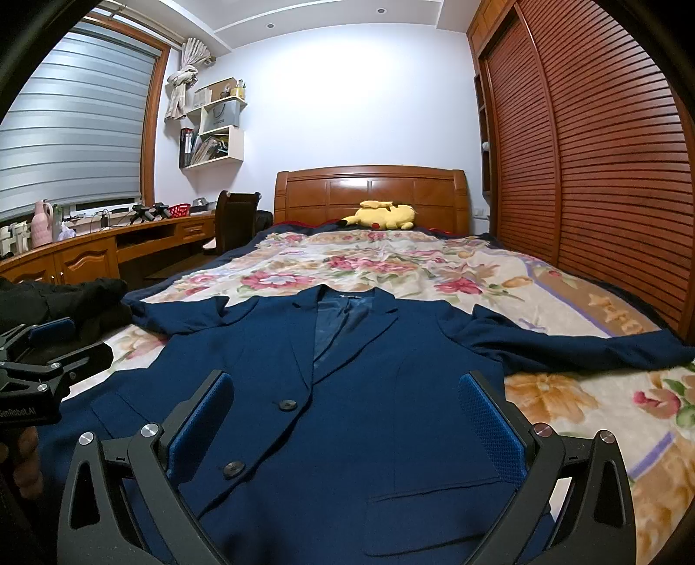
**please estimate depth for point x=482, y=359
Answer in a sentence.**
The camera sees point x=482, y=359 at a depth of 305 mm.

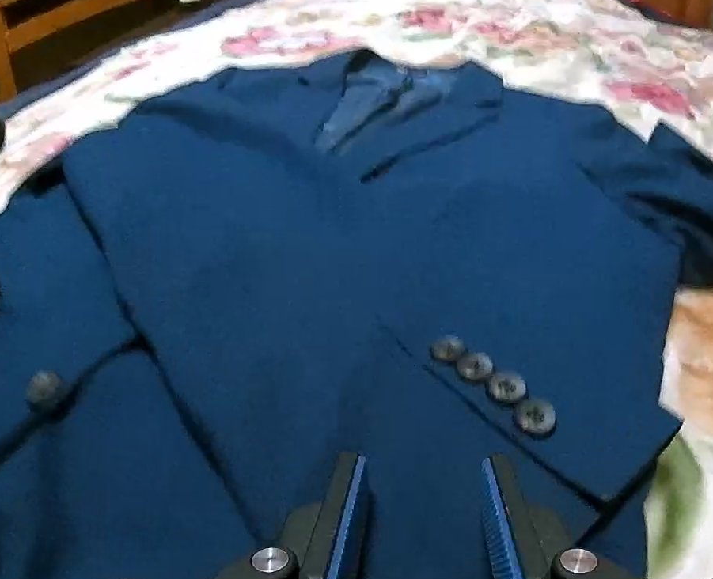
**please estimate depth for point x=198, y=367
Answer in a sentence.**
The camera sees point x=198, y=367 at a depth of 165 mm.

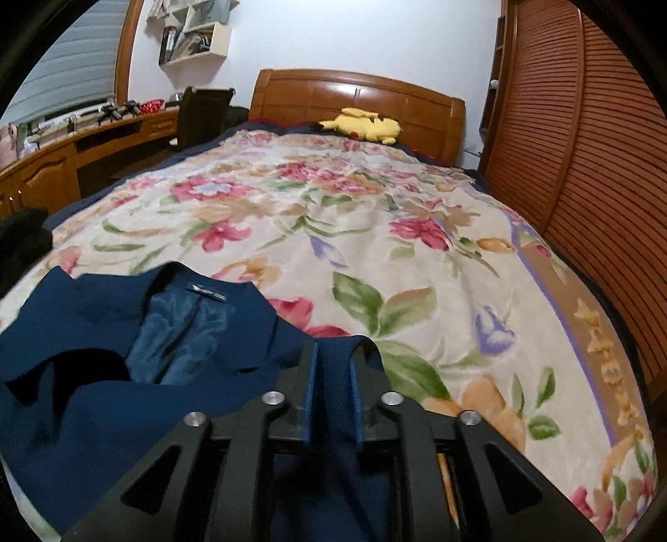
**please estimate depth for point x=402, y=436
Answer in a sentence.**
The camera sees point x=402, y=436 at a depth of 62 mm.

